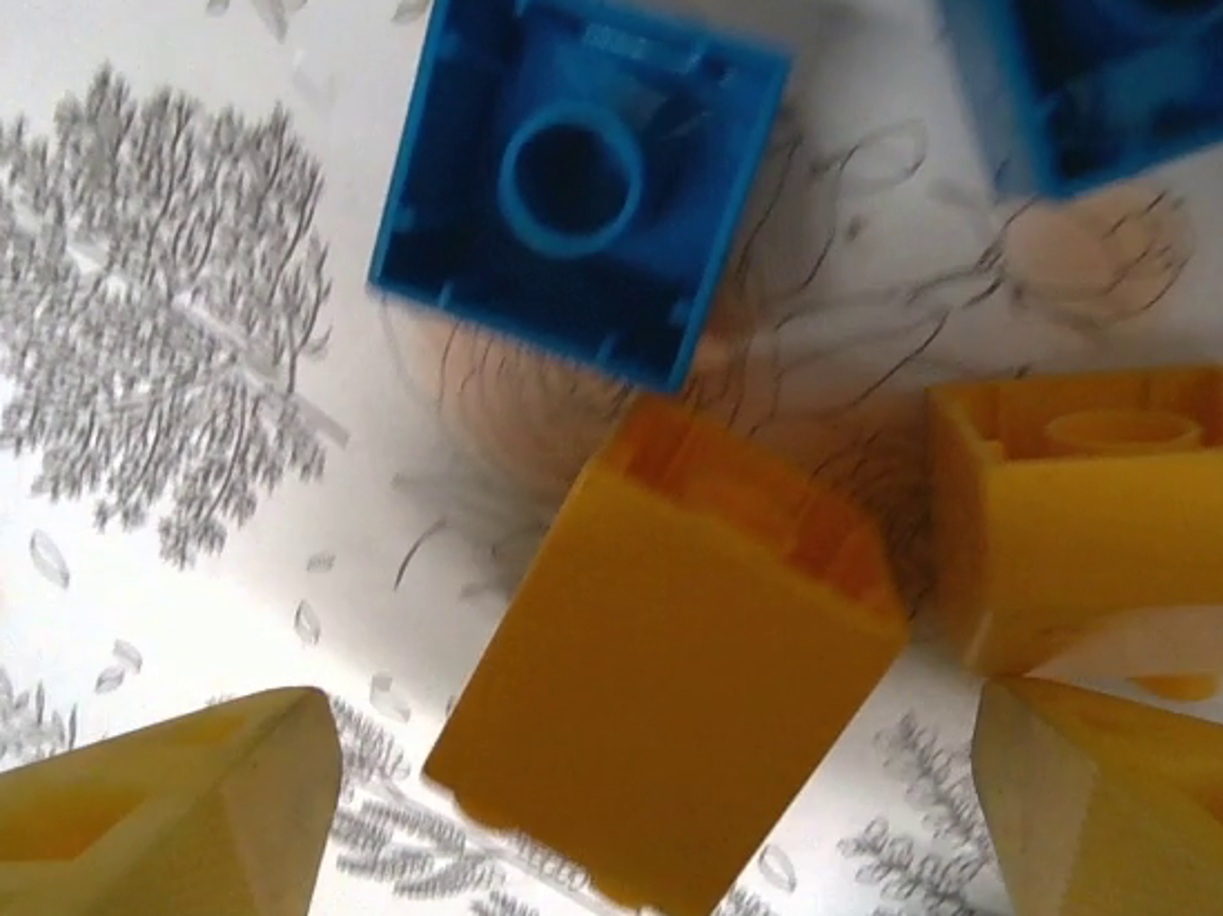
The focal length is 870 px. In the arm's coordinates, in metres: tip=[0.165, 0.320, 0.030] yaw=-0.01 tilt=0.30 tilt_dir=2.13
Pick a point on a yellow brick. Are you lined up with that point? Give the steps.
Yellow brick: pixel (673, 685)
Spot straight below the gripper: (657, 723)
Offset right in the image ≈ 0.004 m
Offset up in the image ≈ 0.011 m
Image right, in the arm's axes = (cos(yaw), sin(yaw)) = (cos(-0.01), sin(-0.01)) = (1.000, -0.010)
Image up, in the arm's axes = (-sin(yaw), cos(yaw)) = (0.010, 1.000)
Move = offset right * image right + offset up * image up = 0.004 * (1.000, -0.010) + 0.011 * (0.010, 1.000) = (0.004, 0.011) m
New position = tip + move = (0.165, 0.320) + (0.004, 0.011) = (0.169, 0.331) m
Distance to move = sqrt(0.004^2 + 0.011^2) = 0.012 m
Lined up (within 0.02 m)? 0.012 < 0.02, so yes
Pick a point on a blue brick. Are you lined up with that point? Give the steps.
Blue brick: pixel (584, 192)
Spot straight below the gripper: (657, 723)
Offset right in the image ≈ -0.007 m
Offset up in the image ≈ 0.055 m
Image right, in the arm's axes = (cos(yaw), sin(yaw)) = (cos(-0.01), sin(-0.01)) = (1.000, -0.010)
Image up, in the arm's axes = (-sin(yaw), cos(yaw)) = (0.010, 1.000)
Move = offset right * image right + offset up * image up = -0.007 * (1.000, -0.010) + 0.055 * (0.010, 1.000) = (-0.006, 0.055) m
New position = tip + move = (0.165, 0.320) + (-0.006, 0.055) = (0.159, 0.375) m
Distance to move = sqrt((-0.006)^2 + 0.055^2) = 0.055 m
Lined up (within 0.02 m)? 0.055 >= 0.02, so no
